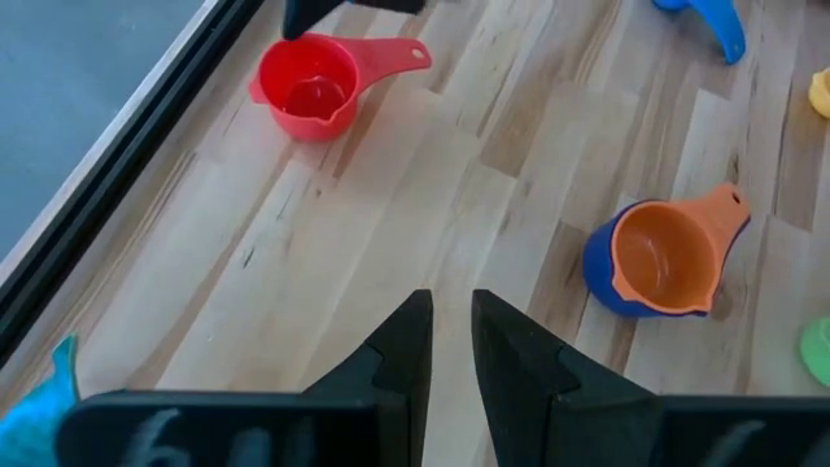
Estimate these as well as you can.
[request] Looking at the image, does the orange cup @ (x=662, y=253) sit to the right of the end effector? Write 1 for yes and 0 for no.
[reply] 1
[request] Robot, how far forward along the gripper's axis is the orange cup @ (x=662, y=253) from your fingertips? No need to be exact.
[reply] Estimated 22 cm.
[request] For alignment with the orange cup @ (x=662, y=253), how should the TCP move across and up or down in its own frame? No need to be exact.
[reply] Move the gripper 19 cm right and 7 cm down.
